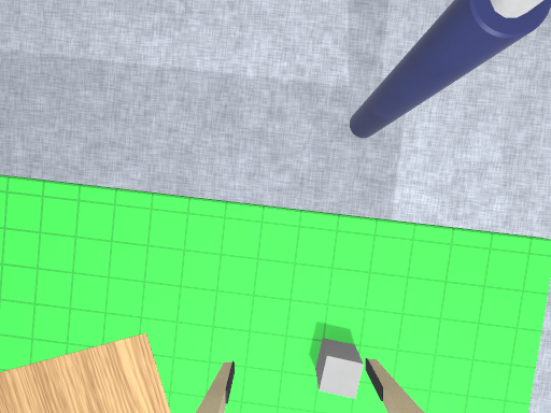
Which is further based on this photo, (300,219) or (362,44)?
(362,44)

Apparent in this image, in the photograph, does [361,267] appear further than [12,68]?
No

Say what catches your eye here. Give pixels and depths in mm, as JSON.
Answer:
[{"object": "cube", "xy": [338, 368], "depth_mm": 338}]

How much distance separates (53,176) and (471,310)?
1.192 metres

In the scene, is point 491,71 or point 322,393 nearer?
point 322,393

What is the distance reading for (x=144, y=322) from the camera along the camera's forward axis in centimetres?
38.6

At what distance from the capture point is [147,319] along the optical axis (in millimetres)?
386

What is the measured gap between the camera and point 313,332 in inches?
14.94

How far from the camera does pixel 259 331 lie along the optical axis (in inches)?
15.03

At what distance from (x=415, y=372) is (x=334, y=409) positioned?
11.3 cm

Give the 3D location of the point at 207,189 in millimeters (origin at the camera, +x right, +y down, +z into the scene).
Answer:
(-224, -55, 993)

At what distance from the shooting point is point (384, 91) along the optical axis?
2.059 feet

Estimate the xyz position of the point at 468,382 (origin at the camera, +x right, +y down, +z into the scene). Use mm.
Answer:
(240, 219, 376)

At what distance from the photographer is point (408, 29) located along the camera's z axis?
94.7 cm

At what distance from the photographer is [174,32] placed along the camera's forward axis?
97.2 centimetres

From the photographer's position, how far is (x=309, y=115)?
0.971m

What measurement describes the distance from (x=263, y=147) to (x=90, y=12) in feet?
2.320

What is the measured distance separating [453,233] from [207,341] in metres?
0.334
